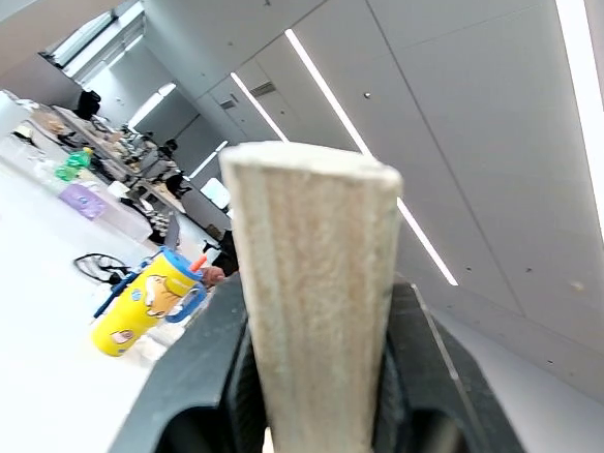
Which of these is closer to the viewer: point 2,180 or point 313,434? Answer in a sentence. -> Point 313,434 is the nearer one.
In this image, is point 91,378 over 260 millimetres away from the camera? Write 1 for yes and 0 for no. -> 1
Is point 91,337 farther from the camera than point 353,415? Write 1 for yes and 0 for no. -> 1
